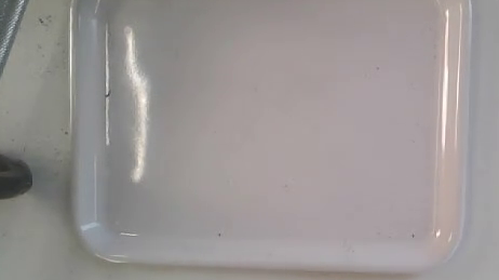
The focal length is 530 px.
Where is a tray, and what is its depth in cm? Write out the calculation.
Position in the image: (268, 123)
Edges: (72, 125), (466, 125)
Apparent span = 466 − 72 = 394 px
Physical span ≈ 26.7 cm
Distance = focal length × physical span / apparent span = 530 × 26.7 / 394 = 35.9 cm
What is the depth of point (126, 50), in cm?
37.1
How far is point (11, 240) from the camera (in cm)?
37.5
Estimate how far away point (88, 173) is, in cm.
37.0
